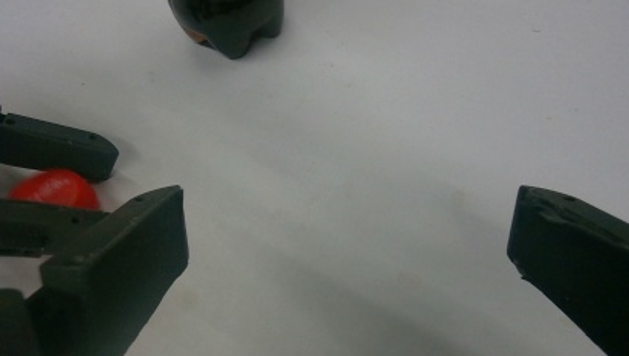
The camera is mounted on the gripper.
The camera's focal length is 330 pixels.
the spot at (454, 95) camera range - 6 inches
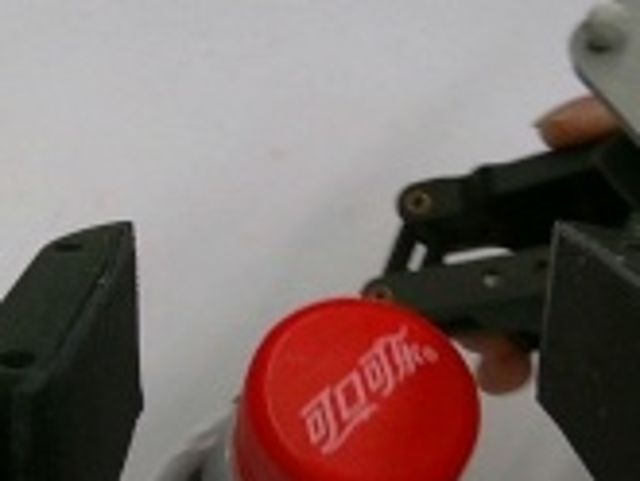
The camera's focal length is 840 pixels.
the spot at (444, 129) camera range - 16 inches
